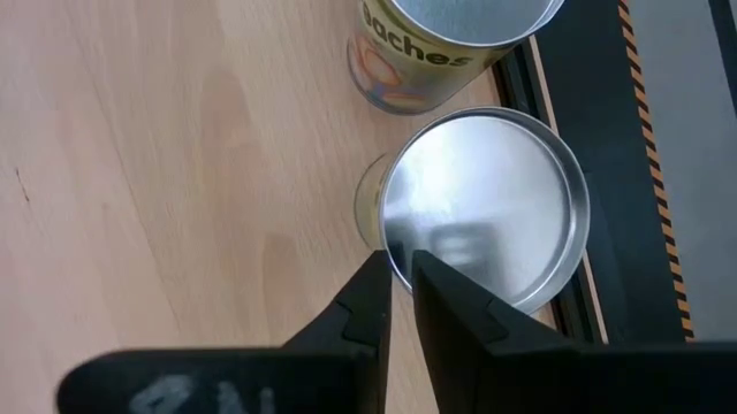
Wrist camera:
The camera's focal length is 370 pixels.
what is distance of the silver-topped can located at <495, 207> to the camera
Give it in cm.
13.5 cm.
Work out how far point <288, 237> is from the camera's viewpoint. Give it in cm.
20.6 cm.
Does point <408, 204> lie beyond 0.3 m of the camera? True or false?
False.
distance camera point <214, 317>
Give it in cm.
20.2 cm.
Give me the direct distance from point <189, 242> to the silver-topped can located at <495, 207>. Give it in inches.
6.2 in.
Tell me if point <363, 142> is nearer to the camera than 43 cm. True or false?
True.
